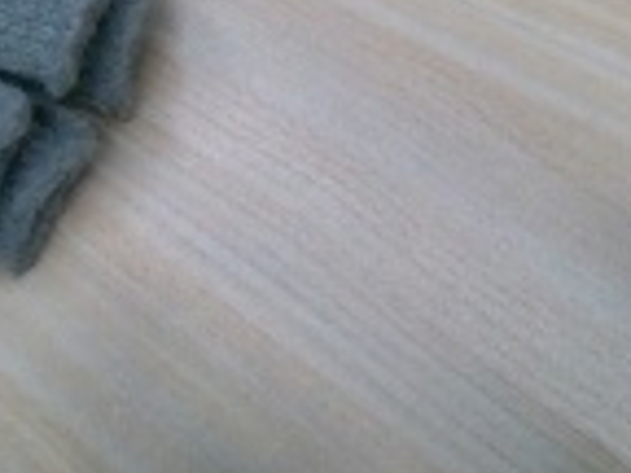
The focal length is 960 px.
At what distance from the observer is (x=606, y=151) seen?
0.478ft

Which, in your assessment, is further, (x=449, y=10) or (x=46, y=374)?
(x=449, y=10)

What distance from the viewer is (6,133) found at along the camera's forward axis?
0.135 meters

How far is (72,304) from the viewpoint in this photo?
0.138m

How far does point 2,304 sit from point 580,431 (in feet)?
0.272

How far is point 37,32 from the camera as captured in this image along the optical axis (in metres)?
0.138

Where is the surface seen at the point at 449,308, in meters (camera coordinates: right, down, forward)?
(0.019, 0.010, 0.136)

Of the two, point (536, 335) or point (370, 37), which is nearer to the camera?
point (536, 335)

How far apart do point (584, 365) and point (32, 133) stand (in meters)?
0.087

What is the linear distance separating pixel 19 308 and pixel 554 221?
0.079 metres

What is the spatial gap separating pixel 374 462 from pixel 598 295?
0.039m

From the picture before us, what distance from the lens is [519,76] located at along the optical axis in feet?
0.499

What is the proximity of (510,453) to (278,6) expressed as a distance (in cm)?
8.2

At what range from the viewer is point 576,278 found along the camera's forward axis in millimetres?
137

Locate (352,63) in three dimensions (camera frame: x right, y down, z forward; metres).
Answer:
(0.006, -0.028, 0.155)

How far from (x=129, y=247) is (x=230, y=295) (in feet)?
0.057

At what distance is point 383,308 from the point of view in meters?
0.136

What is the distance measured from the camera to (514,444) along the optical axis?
127 millimetres

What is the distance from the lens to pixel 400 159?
0.481 ft

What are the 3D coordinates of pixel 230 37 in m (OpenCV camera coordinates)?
(-0.014, -0.034, 0.158)
